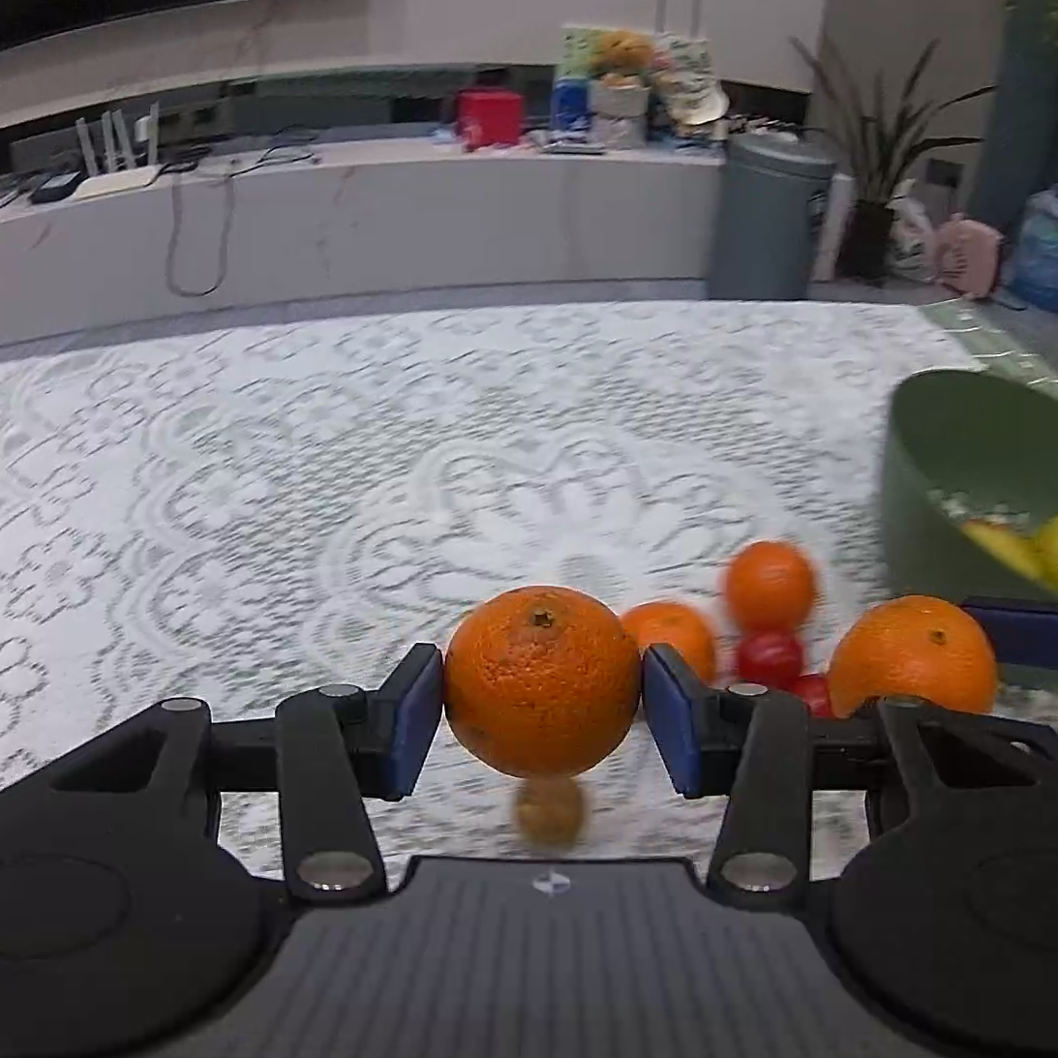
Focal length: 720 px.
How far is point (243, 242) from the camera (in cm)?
139.0
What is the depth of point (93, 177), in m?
1.324
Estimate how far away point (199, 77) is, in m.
1.344
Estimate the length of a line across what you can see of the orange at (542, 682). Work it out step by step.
True size ≈ 3.9 cm
Endpoints: (542, 587), (542, 775)
Size in pixels = 775 − 587 = 188 px
